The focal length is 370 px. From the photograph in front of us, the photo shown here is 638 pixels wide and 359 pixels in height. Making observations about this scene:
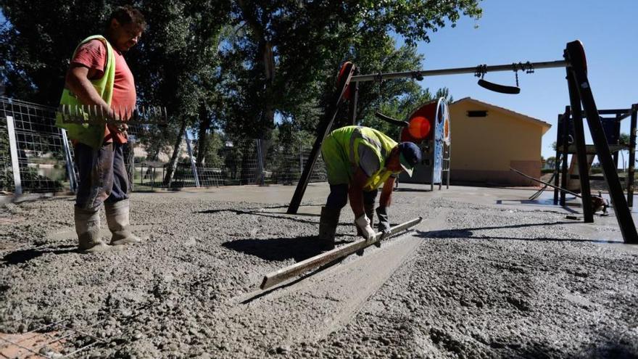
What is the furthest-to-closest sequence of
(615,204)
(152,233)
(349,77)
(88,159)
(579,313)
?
(349,77), (615,204), (152,233), (88,159), (579,313)

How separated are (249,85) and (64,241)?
59.4ft

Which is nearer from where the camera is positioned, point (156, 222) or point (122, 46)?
point (122, 46)

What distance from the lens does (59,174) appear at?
24.2 feet

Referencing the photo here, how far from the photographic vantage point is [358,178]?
10.6 feet

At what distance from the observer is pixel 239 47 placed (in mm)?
20984

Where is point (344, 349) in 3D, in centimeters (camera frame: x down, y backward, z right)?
(78, -167, 12)

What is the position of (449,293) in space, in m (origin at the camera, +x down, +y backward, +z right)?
(0.75, -2.40, 0.85)

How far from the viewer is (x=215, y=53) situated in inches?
594

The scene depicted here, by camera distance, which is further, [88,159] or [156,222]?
[156,222]

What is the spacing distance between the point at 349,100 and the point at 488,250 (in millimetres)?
3287

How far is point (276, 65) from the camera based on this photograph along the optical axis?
1742 cm

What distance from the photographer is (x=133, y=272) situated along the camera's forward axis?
2461mm

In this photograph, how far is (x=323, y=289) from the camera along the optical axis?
8.02 feet

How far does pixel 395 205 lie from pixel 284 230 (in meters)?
3.33

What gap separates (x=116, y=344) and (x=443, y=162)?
12620mm

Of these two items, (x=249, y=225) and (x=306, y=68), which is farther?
(x=306, y=68)

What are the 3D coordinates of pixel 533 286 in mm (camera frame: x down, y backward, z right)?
(743, -2537, 1484)

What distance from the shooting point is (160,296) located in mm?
2123

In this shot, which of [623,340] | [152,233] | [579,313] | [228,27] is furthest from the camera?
[228,27]

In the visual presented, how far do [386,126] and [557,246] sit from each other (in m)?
25.4

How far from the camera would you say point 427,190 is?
11531mm

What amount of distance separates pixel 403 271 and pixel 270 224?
2116 millimetres
